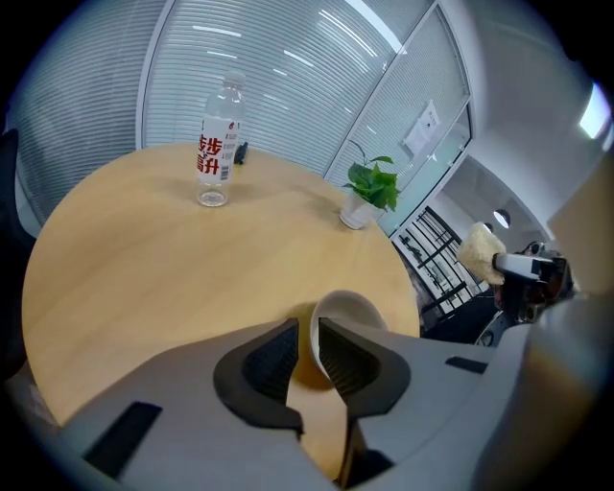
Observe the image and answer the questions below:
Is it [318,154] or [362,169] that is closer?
[362,169]

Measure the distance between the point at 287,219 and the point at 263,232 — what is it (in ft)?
0.260

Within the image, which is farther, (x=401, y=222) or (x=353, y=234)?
(x=401, y=222)

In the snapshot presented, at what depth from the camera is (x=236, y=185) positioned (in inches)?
13.00

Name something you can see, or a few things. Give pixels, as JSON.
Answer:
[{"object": "water bottle", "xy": [216, 144]}]

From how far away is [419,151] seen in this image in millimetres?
1053

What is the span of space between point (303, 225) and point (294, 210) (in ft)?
0.190

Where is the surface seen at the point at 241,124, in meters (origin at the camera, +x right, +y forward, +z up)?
(-0.103, 0.175, 0.192)

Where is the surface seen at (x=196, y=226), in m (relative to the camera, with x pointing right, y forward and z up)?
(-0.181, 0.203, 0.032)

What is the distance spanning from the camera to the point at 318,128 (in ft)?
2.216

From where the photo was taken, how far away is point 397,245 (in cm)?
254.2

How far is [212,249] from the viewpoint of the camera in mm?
192

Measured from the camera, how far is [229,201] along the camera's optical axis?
0.914 feet

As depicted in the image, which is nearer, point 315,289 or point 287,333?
point 287,333

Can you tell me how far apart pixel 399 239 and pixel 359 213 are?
8.928 feet

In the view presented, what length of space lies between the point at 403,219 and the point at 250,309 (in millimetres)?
2675

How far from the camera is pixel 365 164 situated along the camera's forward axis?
931 mm

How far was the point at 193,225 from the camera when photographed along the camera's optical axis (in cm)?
20.1
